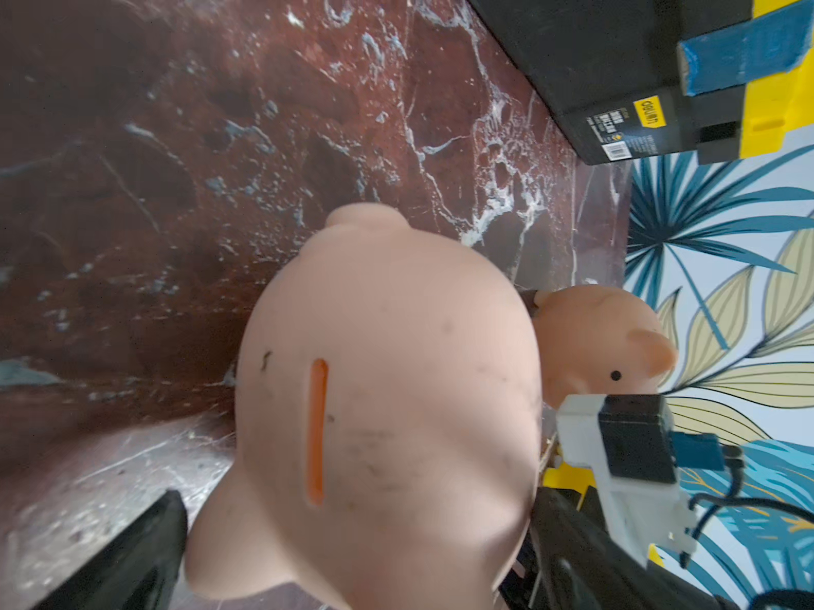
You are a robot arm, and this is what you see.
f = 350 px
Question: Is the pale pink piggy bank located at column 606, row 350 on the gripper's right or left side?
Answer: Right

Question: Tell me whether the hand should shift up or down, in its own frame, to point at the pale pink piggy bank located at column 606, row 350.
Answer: Down

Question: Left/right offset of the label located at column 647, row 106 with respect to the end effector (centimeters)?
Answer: Right 25.2 centimeters

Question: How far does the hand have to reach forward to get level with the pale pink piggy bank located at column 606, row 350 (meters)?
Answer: 0.158 meters

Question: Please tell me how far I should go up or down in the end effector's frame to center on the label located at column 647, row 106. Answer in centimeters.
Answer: Up 9.9 centimeters

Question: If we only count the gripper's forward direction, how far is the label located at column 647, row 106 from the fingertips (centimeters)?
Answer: 27.8 centimeters

